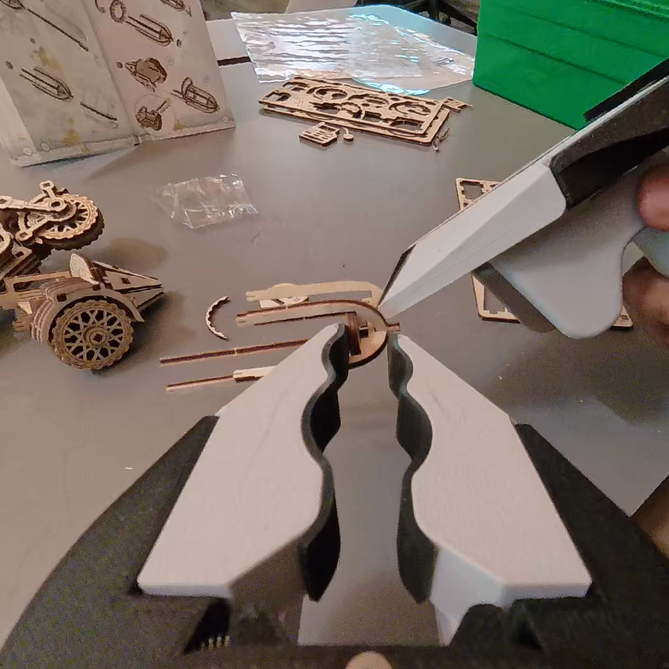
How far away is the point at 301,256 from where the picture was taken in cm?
29.5

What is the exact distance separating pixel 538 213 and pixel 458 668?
0.386ft

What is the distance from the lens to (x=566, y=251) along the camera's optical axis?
13.9 cm

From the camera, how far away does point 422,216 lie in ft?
1.09

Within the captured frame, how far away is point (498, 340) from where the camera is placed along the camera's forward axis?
242 mm

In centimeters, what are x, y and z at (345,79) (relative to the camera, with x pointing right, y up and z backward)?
(1.8, 28.4, -53.5)

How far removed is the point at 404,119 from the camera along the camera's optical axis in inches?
17.69

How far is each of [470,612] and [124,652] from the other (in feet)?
0.15

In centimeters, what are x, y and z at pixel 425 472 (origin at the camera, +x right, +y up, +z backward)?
(1.7, -2.5, -7.9)

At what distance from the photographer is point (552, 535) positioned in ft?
0.21

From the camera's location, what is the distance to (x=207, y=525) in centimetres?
7.2

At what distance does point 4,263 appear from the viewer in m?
0.24

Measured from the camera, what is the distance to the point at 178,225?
31.8 cm

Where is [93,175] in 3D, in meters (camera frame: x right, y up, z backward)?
(-0.174, 0.114, -0.362)
